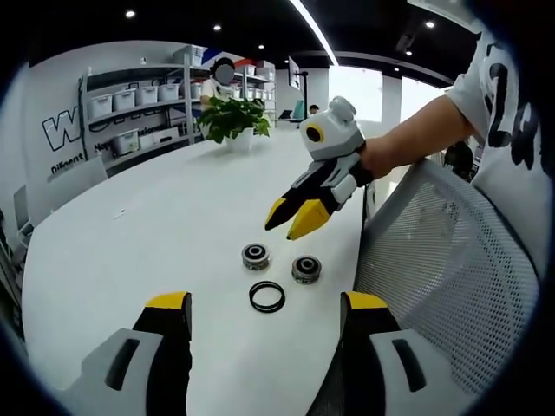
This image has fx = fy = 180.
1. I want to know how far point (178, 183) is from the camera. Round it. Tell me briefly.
Approximately 0.56 m.
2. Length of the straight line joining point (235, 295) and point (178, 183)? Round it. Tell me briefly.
It comes to 0.49 m.
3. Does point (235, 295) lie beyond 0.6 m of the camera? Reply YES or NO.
NO
